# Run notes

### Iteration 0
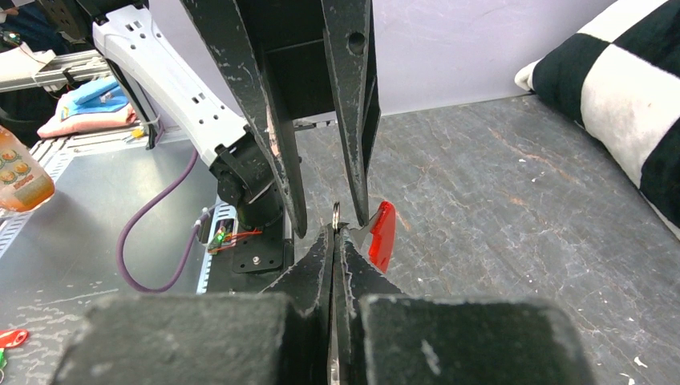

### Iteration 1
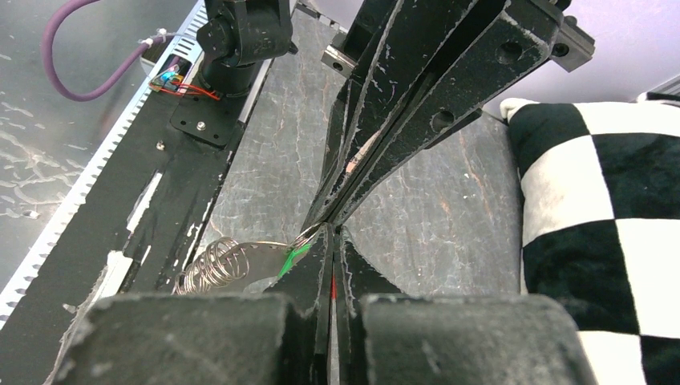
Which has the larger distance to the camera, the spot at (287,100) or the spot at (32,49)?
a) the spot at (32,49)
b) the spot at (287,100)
b) the spot at (287,100)
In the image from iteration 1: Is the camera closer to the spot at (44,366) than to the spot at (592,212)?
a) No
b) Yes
b) Yes
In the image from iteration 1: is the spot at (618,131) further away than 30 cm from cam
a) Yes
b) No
a) Yes
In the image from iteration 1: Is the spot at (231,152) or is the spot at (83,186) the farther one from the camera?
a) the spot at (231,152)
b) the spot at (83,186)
a) the spot at (231,152)
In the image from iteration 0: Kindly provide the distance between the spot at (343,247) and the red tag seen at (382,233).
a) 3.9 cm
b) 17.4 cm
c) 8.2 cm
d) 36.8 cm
c) 8.2 cm
